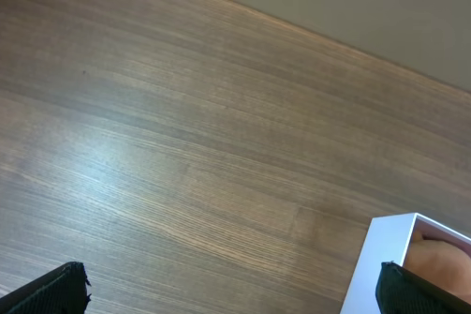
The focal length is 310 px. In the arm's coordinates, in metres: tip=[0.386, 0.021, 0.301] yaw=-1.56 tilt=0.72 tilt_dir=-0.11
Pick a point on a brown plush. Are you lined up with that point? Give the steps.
Brown plush: pixel (435, 261)
Spot straight below the gripper: (207, 254)
Offset right in the picture ~ 0.262 m
Offset up in the picture ~ -0.004 m
Picture right, in the arm's axes = (cos(yaw), sin(yaw)) = (cos(-1.56), sin(-1.56)) = (0.011, -1.000)
Picture up, in the arm's axes = (-sin(yaw), cos(yaw)) = (1.000, 0.011)
Move = offset right * picture right + offset up * picture up = 0.262 * (0.011, -1.000) + (-0.004) * (1.000, 0.011) = (-0.001, -0.262) m
New position = tip + move = (0.386, 0.021) + (-0.001, -0.262) = (0.385, -0.241) m
Length of the move = sqrt((-0.001)**2 + (-0.262)**2) = 0.262 m
Lined up (within 0.02 m)? 0.262 >= 0.02, so no
